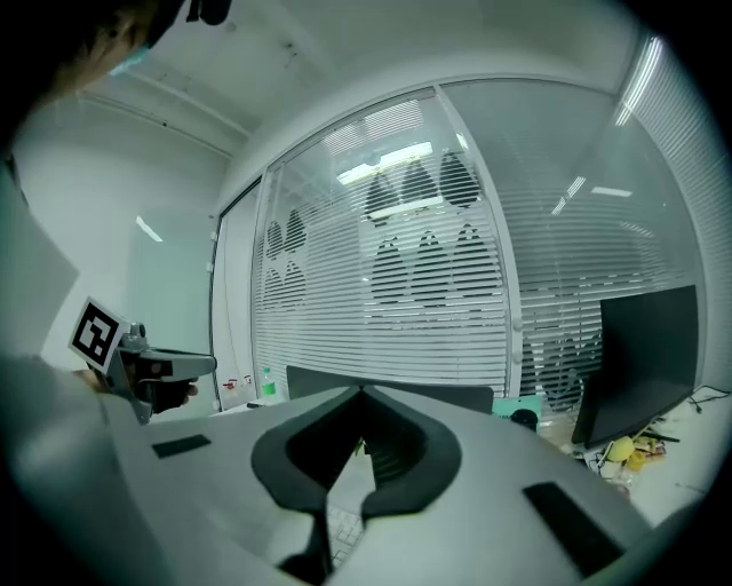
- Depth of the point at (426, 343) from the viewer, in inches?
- 21.0 in
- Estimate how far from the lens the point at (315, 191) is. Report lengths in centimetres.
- 82.0 cm
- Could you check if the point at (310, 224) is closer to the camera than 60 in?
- Yes
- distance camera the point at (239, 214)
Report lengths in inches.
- 51.2 in
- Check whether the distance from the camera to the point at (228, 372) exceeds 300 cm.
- No
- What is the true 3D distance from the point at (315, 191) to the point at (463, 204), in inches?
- 28.5 in
